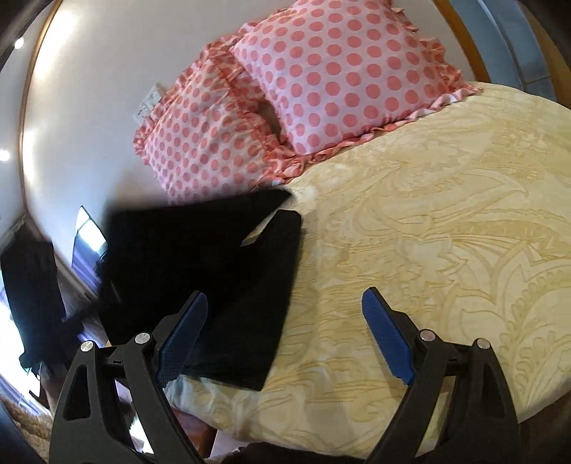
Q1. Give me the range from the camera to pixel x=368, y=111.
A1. 0.335 m

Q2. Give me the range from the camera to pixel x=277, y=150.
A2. 0.502 m

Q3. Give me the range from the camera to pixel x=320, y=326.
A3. 0.143 m

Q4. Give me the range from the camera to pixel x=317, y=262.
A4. 0.199 m

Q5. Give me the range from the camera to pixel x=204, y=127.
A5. 0.507 m

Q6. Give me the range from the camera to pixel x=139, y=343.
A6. 0.062 m

